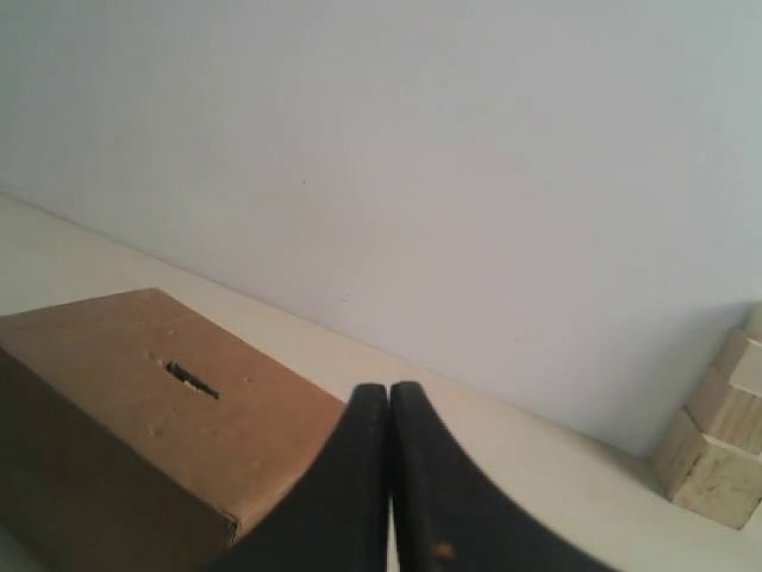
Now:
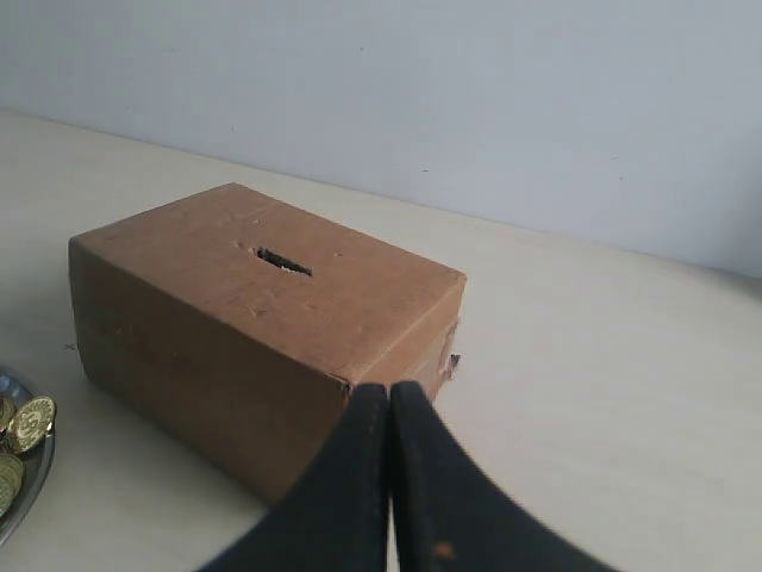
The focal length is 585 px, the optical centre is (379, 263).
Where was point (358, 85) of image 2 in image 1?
[296, 212]
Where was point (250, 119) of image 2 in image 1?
[184, 222]
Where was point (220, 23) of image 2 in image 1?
[175, 131]
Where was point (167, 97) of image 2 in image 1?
[104, 185]
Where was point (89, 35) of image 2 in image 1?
[40, 113]
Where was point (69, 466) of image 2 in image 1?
out of view
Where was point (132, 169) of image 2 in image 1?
[49, 249]
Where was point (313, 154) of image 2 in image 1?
[240, 266]
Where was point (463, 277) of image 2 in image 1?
hidden
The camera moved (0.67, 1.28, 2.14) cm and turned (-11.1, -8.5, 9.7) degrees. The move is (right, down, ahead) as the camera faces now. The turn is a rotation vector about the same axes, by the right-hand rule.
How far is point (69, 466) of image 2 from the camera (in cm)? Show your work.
Same point in image 1: out of view, so can't triangulate
Depth ≈ 32.9 cm
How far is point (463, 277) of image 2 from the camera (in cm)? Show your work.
Same point in image 1: hidden, so can't triangulate
Depth ≈ 34.9 cm
